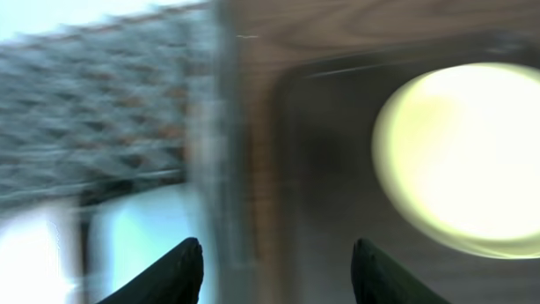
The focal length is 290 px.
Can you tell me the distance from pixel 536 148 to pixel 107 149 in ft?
1.435

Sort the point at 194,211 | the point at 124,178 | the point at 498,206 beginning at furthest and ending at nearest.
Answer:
the point at 124,178 → the point at 498,206 → the point at 194,211

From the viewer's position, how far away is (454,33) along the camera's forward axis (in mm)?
326

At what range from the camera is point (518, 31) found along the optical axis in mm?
313

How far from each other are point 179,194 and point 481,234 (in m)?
0.258

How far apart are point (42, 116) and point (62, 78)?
0.056 metres

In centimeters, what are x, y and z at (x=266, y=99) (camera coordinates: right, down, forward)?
(-0.4, -6.1, 33.1)

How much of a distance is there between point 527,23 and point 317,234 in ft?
1.089

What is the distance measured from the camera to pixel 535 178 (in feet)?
0.834

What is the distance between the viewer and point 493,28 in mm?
320

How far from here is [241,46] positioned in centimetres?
37.0

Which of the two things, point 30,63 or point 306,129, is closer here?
point 306,129

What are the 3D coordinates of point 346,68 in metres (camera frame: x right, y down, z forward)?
(0.088, -0.096, 0.326)

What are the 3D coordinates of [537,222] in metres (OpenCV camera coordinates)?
(0.232, 0.061, 0.242)

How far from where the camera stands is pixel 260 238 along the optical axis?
277 millimetres

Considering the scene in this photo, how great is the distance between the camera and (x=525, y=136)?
0.263 metres

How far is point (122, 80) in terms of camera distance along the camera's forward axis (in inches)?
14.20

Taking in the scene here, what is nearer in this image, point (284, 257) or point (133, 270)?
point (133, 270)

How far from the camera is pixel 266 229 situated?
279 millimetres

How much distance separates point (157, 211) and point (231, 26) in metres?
0.284

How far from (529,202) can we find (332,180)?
173 mm

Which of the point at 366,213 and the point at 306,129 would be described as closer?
the point at 366,213

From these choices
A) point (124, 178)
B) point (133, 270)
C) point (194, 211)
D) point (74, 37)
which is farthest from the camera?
point (74, 37)
